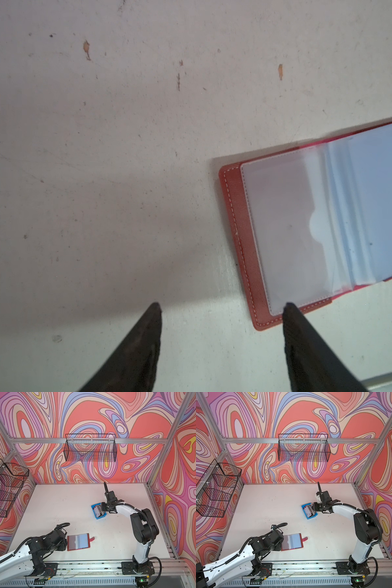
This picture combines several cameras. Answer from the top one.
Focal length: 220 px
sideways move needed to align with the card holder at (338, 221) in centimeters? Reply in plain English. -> Roughly 8.1 cm right.
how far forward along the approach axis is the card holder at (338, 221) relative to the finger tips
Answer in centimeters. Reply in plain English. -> Still 6.4 cm.
